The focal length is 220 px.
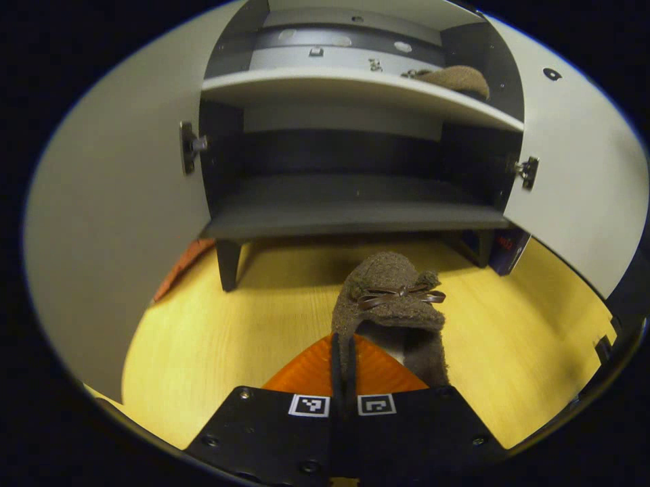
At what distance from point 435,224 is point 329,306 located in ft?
0.598

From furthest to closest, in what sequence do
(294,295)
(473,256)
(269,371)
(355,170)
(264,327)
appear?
(355,170) > (473,256) > (294,295) > (264,327) > (269,371)

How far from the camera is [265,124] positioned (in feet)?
1.259

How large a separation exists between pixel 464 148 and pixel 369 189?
262 millimetres

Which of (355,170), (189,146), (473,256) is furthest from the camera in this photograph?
(355,170)

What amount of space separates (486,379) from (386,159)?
0.516 m

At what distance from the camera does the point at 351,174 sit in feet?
1.451

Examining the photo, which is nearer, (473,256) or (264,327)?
(264,327)

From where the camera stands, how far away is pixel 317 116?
0.384m

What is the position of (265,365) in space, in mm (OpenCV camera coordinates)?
(-68, 149, 194)

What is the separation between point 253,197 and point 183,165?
0.151m

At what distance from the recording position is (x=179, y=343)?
0.662 ft

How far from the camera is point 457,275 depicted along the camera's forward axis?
329 millimetres

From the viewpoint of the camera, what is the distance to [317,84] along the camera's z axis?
19.1 cm

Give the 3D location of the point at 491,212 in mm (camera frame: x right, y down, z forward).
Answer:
(276, -61, 281)

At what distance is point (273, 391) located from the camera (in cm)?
6.6

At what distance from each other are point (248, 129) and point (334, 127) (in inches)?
7.25

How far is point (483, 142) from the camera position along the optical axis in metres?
0.295

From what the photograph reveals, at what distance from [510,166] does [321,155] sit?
1.251ft

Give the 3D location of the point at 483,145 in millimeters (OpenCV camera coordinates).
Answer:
(303, -223, 298)

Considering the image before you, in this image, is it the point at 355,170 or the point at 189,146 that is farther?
the point at 355,170

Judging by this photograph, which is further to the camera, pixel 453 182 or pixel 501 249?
pixel 453 182

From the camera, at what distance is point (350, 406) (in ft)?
0.206
